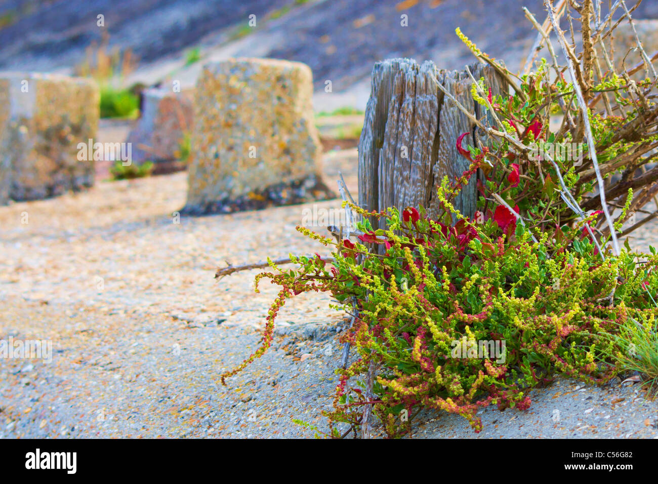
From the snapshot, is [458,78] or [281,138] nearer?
[458,78]

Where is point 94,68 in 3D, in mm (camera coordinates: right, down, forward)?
(-6729, -4997, 17875)

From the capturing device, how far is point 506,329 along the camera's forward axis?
192cm

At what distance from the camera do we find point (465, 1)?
48.9ft

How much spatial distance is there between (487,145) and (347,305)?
0.82 meters

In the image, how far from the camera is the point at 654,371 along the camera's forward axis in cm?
181

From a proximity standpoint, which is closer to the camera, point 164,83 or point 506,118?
point 506,118

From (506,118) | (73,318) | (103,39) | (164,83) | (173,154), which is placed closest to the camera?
(506,118)

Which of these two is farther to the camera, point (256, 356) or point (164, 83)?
point (164, 83)

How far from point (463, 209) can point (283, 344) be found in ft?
3.26

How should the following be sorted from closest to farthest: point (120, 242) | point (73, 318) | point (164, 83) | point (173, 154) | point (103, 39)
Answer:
point (73, 318) < point (120, 242) < point (173, 154) < point (164, 83) < point (103, 39)

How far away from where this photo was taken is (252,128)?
5500 millimetres

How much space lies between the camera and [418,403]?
6.52ft

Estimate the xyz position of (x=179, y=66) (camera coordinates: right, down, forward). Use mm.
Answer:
(-4134, -4847, 17188)

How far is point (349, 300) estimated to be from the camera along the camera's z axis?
229 cm

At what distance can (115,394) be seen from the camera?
105 inches

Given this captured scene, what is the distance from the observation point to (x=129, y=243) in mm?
4926

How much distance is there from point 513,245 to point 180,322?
1854 mm

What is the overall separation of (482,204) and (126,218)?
4.29 meters

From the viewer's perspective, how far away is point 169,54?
19.1m

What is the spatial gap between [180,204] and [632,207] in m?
4.76

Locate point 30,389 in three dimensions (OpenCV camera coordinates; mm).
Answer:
(-1351, 668, 2816)

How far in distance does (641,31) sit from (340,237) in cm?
413
